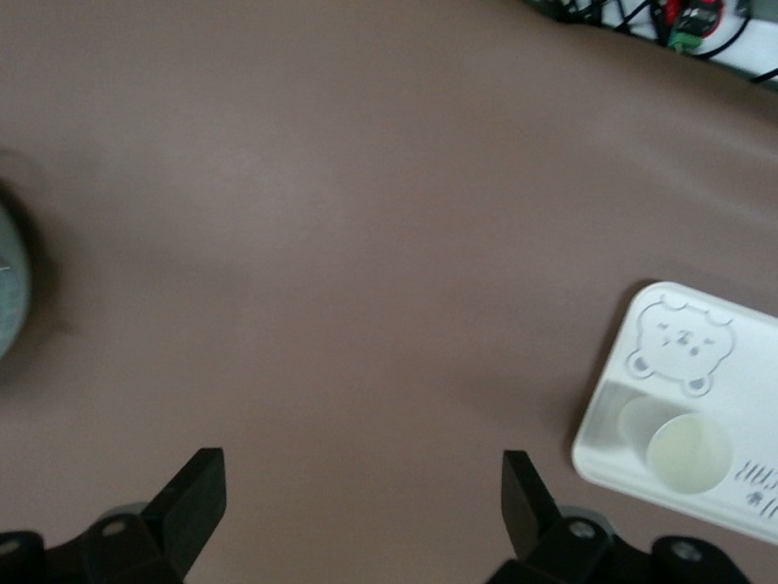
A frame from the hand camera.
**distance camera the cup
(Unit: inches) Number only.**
16.0

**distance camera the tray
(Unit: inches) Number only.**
18.9

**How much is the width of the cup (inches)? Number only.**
2.6

